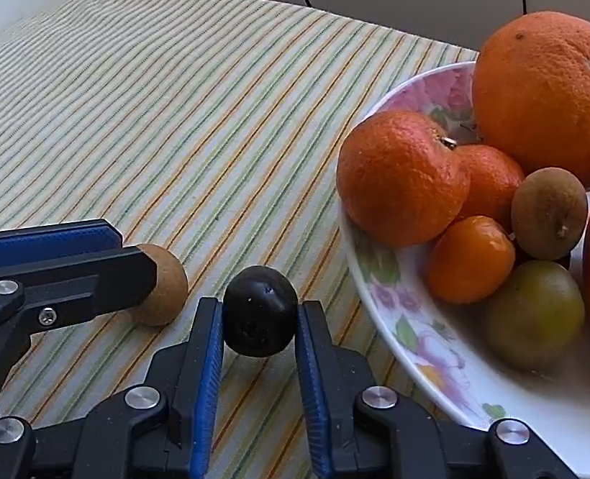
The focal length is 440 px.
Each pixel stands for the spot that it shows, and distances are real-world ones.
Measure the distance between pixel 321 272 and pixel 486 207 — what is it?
6.2 cm

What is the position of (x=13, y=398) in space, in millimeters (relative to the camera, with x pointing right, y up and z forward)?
(-96, -59, 125)

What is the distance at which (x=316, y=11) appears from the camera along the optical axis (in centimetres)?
27.7

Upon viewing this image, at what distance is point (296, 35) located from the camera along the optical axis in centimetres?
25.4

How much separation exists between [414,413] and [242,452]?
0.211 ft

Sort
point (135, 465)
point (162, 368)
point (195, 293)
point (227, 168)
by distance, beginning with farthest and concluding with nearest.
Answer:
point (227, 168), point (195, 293), point (162, 368), point (135, 465)

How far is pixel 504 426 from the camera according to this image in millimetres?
70

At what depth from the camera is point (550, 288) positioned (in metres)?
0.110

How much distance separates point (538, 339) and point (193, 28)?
0.901 feet

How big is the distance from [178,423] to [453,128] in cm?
15.4

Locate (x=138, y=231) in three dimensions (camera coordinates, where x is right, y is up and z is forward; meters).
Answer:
(-0.063, 0.003, 0.172)

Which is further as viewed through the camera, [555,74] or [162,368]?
[555,74]

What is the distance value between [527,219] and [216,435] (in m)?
0.110

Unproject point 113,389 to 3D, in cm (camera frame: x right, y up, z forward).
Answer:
(-5.8, -5.0, 13.0)

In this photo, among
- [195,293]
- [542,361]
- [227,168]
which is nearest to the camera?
[542,361]

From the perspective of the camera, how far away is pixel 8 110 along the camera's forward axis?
233 millimetres

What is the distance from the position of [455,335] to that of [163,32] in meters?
0.267

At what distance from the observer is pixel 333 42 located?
0.250m

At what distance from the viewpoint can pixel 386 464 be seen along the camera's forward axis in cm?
6.9

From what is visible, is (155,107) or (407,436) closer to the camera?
(407,436)

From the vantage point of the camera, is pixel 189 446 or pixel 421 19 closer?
pixel 189 446

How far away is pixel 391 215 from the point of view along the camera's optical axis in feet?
0.373

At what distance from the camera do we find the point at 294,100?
8.54 inches
